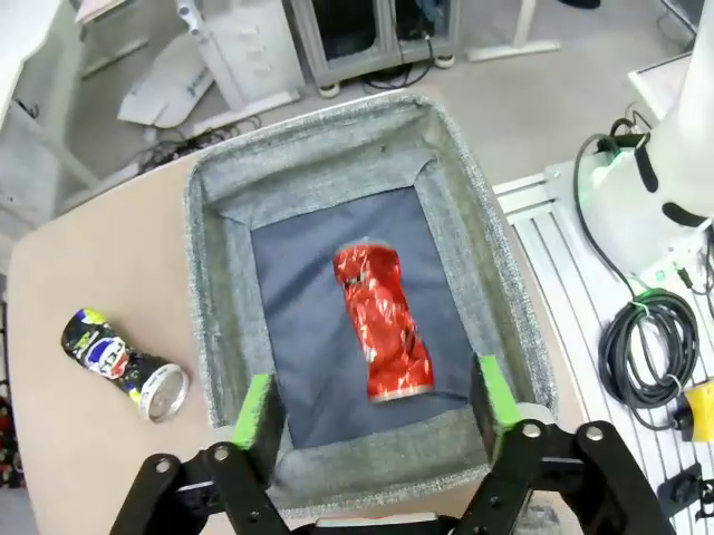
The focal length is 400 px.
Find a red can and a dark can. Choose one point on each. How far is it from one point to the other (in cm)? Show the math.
Red can: at (368, 272), depth ≈ 30.3 cm
Dark can: at (157, 385), depth ≈ 28.9 cm
Gap across the image ≈ 19.1 cm
Depth gap = 30.3 - 28.9 = 1.4 cm
Total distance = √(gap across the image² + depth gap²) = √(19.1² + 1.4²) = 19.2 cm
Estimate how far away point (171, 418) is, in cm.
32.5
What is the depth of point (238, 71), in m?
1.331
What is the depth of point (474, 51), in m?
1.500
